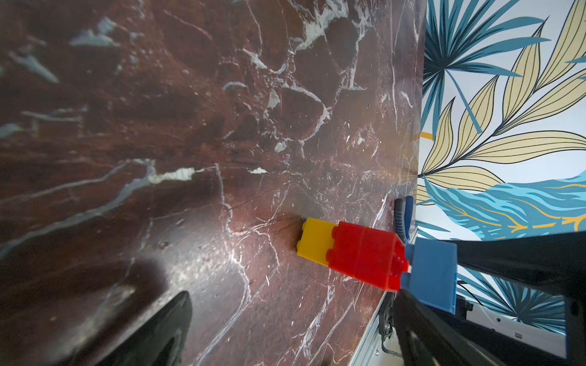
The distance from the camera to pixel 187,264 is 4.3 in.
From pixel 439,345 to pixel 145,234 it is 4.8 in.
The range from the camera to pixel 419,233 is 28.5 in.
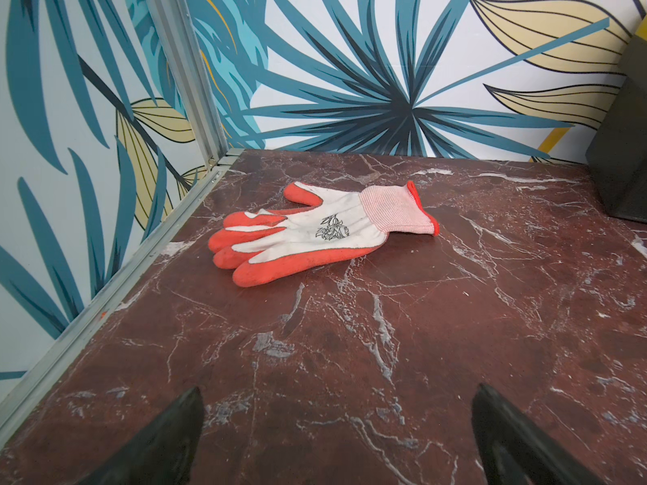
The distance from the camera to pixel 643,201 is 9.9 in.
From pixel 185,180 to pixel 300,393 it is 14.7 in.
The range from the camera to pixel 66,38 is 10.5 in.
